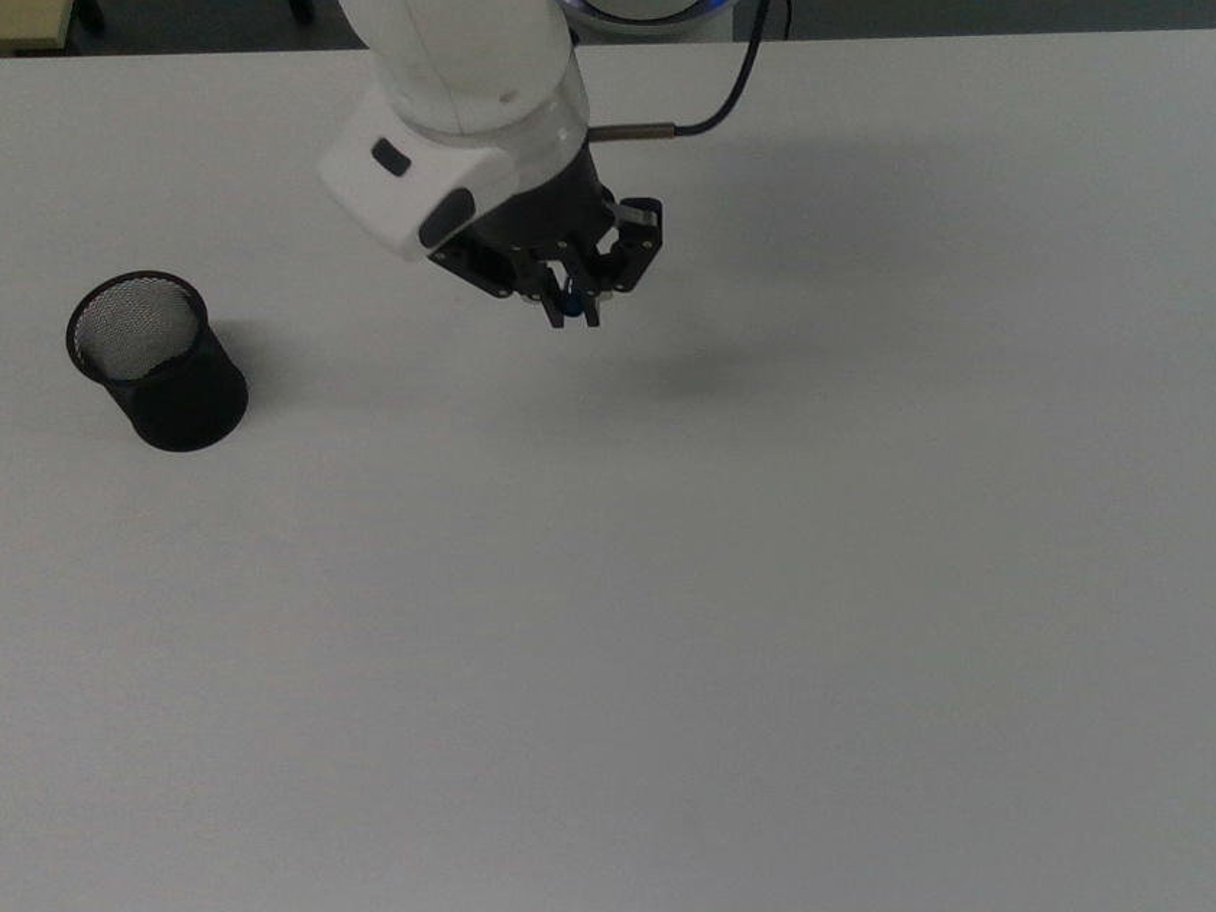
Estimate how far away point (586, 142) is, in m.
0.645
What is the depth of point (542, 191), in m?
0.623
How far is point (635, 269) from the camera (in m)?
0.727
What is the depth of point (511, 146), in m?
0.577
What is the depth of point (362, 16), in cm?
50.8
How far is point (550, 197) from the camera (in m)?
0.631
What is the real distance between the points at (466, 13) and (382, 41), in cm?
3.9
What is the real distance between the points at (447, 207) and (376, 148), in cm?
4.2
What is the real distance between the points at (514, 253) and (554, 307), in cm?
7.9
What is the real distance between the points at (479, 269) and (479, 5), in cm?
23.7
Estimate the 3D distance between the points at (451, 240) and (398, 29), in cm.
21.0
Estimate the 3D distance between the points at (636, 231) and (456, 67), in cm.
18.9
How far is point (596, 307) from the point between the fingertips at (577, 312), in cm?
2.3
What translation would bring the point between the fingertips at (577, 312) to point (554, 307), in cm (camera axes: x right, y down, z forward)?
-1.1, 0.0, -2.2
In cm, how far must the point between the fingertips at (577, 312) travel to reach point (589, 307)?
2.9
